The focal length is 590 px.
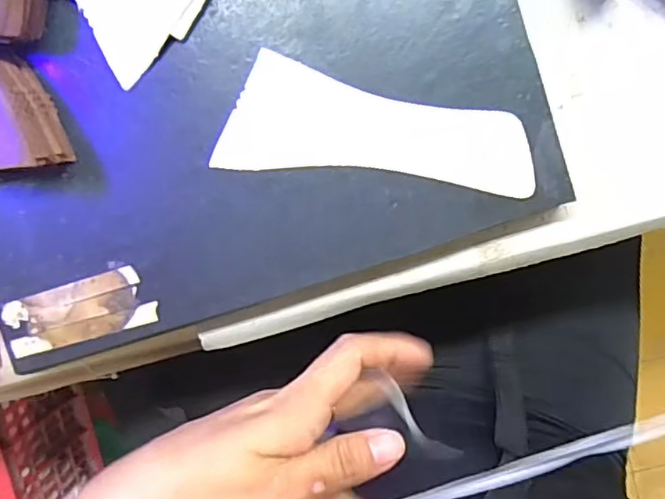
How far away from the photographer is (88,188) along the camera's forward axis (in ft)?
1.010

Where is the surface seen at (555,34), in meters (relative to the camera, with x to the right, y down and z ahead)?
(0.117, -0.113, 0.310)

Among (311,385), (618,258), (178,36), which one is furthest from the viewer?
(618,258)

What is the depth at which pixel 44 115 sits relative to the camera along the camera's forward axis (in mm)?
296

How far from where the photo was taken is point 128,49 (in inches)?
11.54

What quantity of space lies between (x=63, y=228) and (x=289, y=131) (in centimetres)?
12.9

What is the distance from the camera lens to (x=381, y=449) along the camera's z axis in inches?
9.65

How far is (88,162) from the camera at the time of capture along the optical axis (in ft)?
0.999

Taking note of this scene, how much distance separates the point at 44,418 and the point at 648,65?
0.658 m

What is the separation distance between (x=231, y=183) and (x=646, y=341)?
3.568 feet

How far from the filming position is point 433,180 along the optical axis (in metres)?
0.298

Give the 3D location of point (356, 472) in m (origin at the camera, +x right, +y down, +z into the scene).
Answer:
(0.010, 0.090, 0.238)

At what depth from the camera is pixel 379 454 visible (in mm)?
245

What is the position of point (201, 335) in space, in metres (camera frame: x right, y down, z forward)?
(-0.075, 0.049, 0.335)

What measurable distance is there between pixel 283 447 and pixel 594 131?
22.8 cm

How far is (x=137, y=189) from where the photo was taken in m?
0.305

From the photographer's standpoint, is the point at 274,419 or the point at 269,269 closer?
the point at 274,419

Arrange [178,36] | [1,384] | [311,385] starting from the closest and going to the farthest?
[311,385]
[178,36]
[1,384]

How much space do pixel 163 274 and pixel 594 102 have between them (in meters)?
0.245

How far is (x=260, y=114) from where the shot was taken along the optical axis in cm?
29.8

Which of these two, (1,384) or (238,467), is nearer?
(238,467)

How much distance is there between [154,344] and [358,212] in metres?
0.141

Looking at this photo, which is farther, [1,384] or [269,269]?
[1,384]
